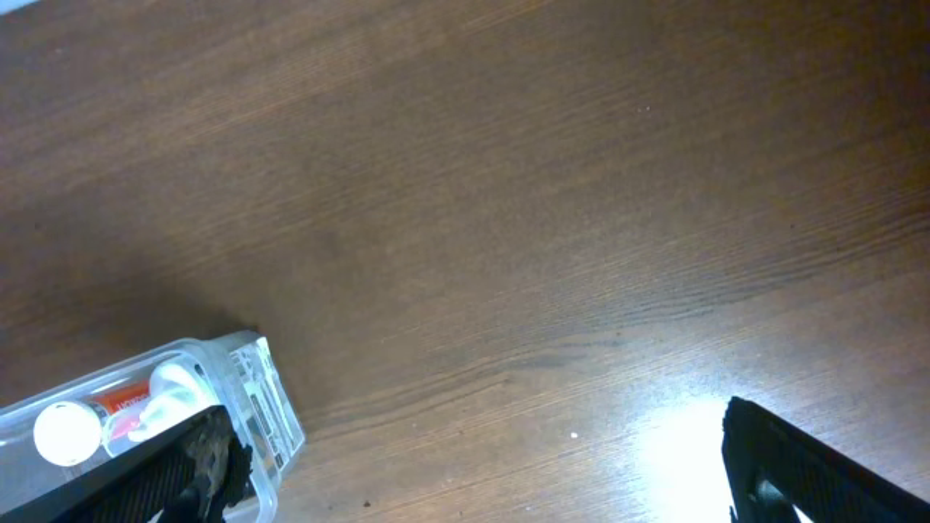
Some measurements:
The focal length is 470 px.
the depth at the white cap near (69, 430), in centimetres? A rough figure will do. Roughly 25 cm
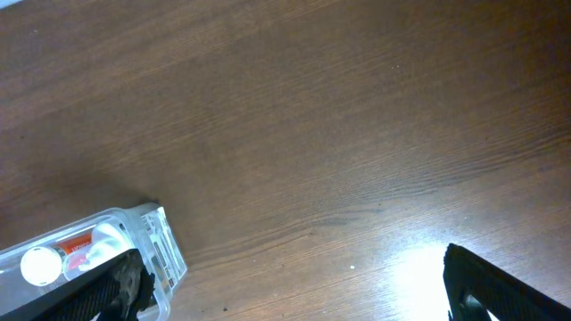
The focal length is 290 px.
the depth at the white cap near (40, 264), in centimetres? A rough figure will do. Roughly 25 cm
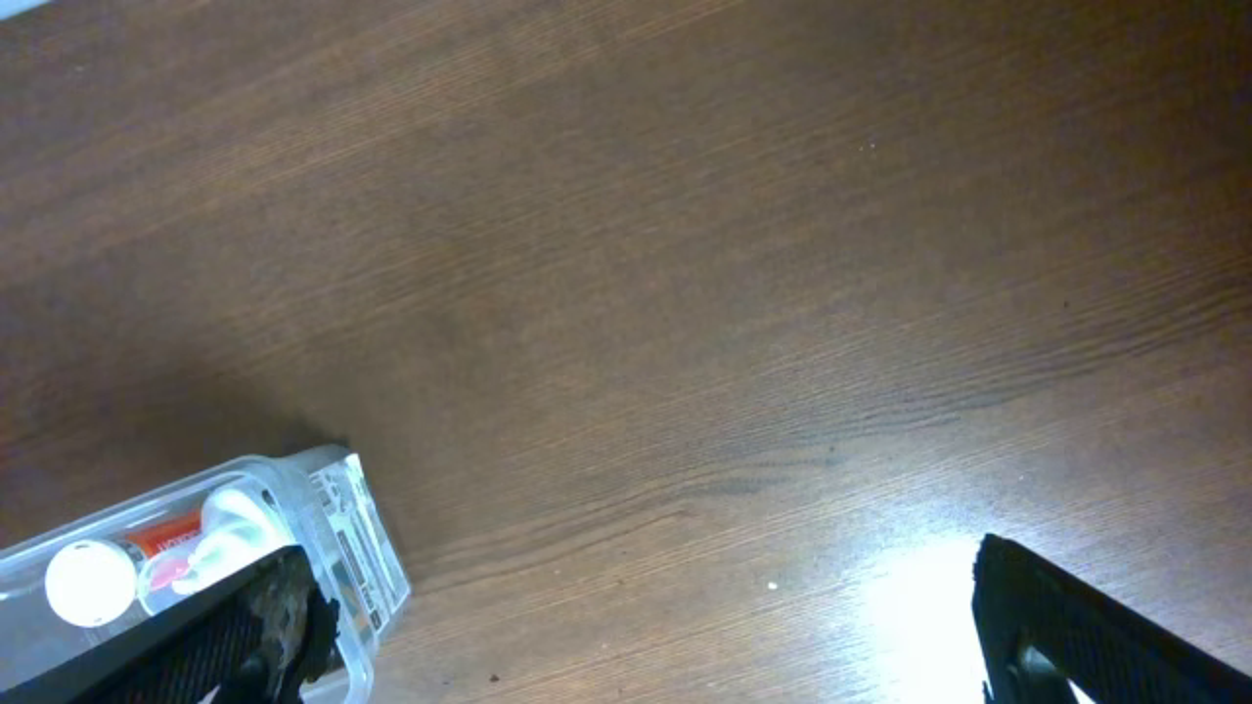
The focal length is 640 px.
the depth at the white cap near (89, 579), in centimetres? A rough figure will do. Roughly 25 cm
